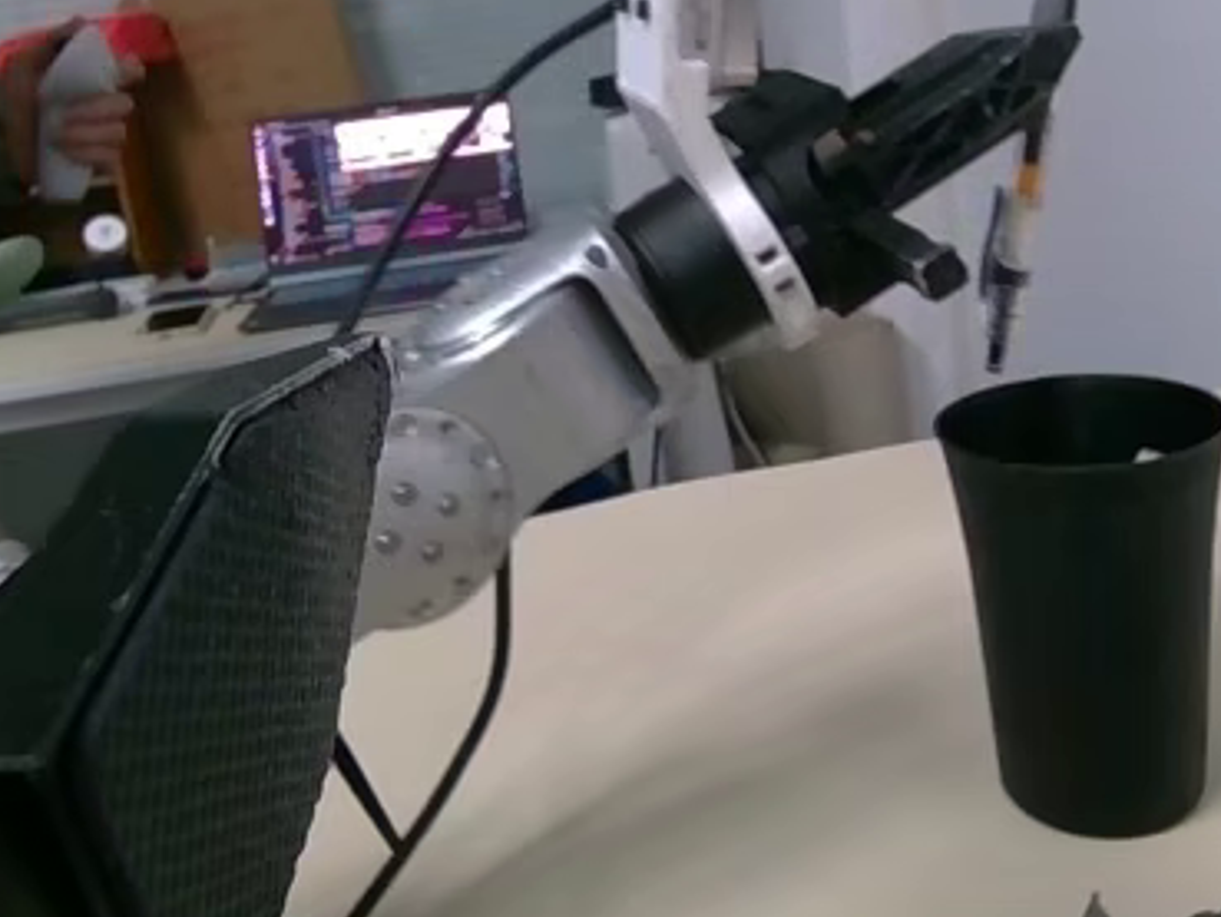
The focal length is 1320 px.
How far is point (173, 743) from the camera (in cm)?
6.4
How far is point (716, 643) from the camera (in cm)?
51.0
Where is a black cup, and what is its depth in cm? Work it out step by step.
Position in the image: (1106, 736)
Opposite edges: (1058, 827), (1086, 374)
Size in the image = sqrt((1086 - 1058)^2 + (827 - 374)^2) = 454 px
Actual size: about 13.3 cm
Distance from the camera = focal length * actual size / size in the image = 1320 * 13.3 / 454 = 38.7 cm
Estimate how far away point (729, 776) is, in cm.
42.1
